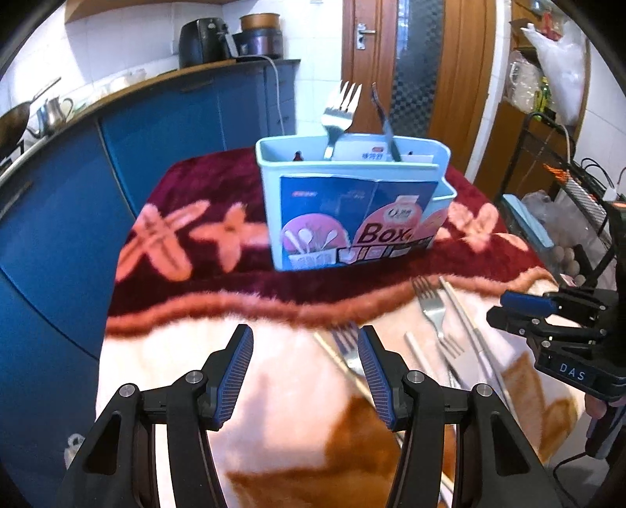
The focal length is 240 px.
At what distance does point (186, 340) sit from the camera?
182 mm

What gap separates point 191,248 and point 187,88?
646 millimetres

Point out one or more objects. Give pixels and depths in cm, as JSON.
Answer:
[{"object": "box", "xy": [352, 203], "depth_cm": 16.8}]

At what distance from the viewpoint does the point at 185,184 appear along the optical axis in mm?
346

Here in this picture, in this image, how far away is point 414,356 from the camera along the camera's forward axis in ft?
0.57

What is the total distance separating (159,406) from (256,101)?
1.19 m

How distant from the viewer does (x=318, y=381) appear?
164mm

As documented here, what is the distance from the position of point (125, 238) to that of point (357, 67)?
141.4 centimetres

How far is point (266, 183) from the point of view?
0.17m

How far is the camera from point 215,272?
0.797 ft

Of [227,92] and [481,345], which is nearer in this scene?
[481,345]

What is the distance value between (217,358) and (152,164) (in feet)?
2.27

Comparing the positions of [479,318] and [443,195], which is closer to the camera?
[479,318]

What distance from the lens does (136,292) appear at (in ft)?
0.71

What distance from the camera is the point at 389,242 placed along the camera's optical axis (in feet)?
0.72

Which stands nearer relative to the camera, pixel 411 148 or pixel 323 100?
pixel 411 148

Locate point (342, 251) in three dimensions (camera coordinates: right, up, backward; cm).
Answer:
(3.1, 1.4, -21.5)

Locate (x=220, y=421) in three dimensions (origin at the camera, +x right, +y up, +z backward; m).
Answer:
(-0.029, -0.051, -0.064)
